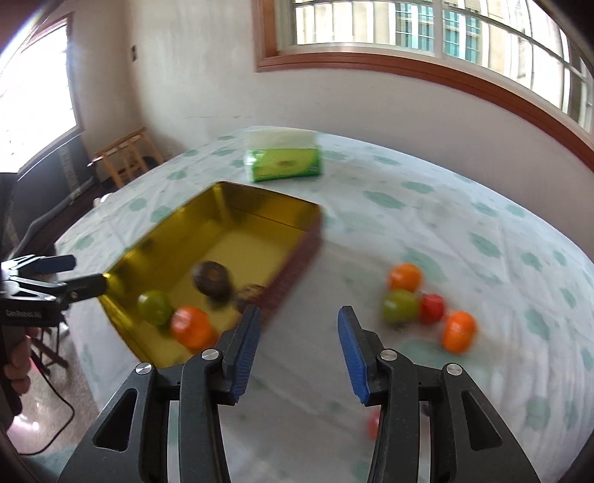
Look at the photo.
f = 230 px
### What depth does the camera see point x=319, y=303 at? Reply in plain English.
The distance between the lens and point x=319, y=303 is 221 mm.

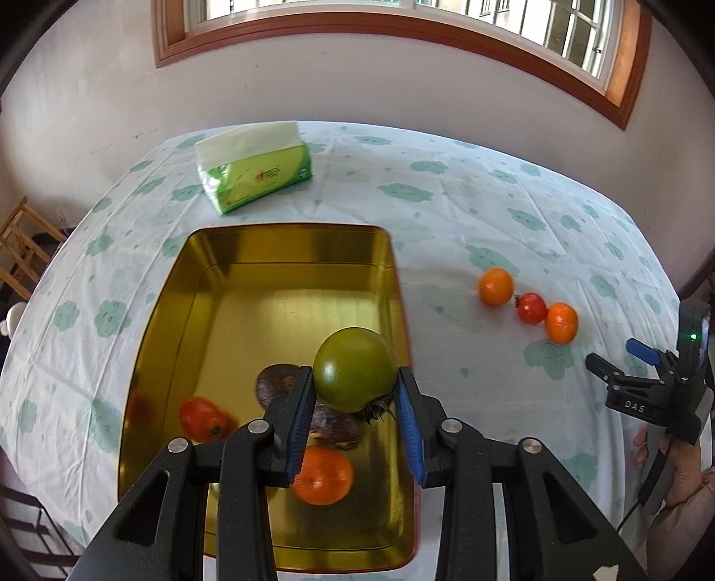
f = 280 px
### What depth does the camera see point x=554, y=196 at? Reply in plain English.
The distance between the lens and point x=554, y=196 is 402 mm.

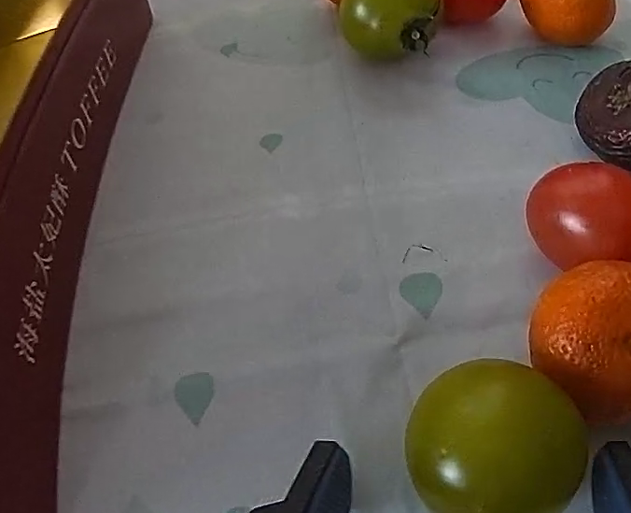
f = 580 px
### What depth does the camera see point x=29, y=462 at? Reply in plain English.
The distance between the lens and point x=29, y=462 is 124 mm.

